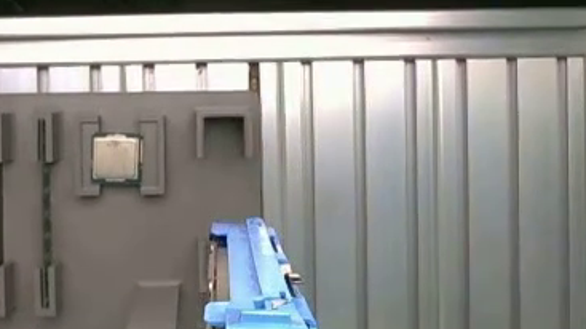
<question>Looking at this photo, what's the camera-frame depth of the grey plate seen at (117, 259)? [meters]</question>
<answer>I'd estimate 0.468 m.</answer>
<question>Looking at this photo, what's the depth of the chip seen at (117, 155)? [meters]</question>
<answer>I'd estimate 0.456 m.</answer>
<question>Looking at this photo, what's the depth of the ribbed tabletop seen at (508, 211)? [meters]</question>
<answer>I'd estimate 0.485 m.</answer>
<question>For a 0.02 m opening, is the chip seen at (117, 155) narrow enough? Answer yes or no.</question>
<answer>no</answer>
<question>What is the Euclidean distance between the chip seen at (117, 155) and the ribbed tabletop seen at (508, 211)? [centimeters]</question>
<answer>It's about 30.1 cm.</answer>
